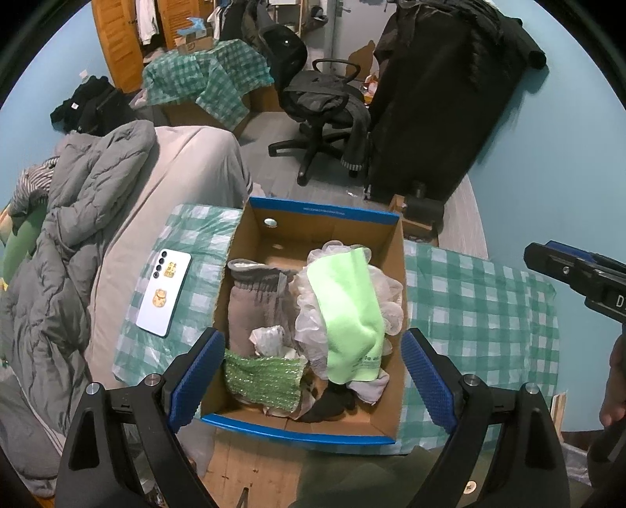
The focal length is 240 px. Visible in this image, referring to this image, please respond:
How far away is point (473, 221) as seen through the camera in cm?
89.3

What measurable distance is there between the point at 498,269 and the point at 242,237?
0.53 m

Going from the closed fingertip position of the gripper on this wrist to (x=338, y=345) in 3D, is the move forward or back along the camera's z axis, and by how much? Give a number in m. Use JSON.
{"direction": "forward", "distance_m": 0.112}

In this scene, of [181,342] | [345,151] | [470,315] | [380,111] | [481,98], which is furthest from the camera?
[345,151]

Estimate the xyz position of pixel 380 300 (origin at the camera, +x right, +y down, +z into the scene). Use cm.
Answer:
(8.3, 4.6, 27.8)

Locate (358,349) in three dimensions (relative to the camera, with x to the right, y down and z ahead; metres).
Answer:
(0.051, 0.095, 0.248)

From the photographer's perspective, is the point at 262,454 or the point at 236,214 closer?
the point at 236,214

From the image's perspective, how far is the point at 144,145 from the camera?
0.72 meters

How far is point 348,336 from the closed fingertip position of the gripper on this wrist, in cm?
12.7

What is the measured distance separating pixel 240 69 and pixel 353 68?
1465mm

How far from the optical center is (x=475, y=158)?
33.55 inches

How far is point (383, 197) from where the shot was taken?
1318 millimetres

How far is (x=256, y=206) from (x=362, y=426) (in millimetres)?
358

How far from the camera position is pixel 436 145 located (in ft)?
2.83

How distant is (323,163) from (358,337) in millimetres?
1432

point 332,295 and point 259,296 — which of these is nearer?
point 332,295

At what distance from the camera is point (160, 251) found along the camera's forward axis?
0.40m

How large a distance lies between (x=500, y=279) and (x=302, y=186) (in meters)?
1.19

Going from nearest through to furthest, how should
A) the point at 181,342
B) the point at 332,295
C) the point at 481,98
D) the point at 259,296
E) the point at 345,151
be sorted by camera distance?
1. the point at 332,295
2. the point at 259,296
3. the point at 181,342
4. the point at 481,98
5. the point at 345,151

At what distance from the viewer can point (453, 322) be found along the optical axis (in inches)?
14.72

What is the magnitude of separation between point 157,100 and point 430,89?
1.64 m

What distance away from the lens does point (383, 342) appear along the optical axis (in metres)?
0.25

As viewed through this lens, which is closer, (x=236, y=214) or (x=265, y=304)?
(x=265, y=304)

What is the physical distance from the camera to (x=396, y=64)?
1.992 ft

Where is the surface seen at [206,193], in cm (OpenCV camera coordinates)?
(-43.6, -28.7, 89.7)

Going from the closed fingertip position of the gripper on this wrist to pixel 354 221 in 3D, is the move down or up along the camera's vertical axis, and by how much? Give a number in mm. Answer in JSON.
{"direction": "up", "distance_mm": 96}

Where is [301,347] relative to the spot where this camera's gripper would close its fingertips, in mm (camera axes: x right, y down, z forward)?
(-12, 73, 161)
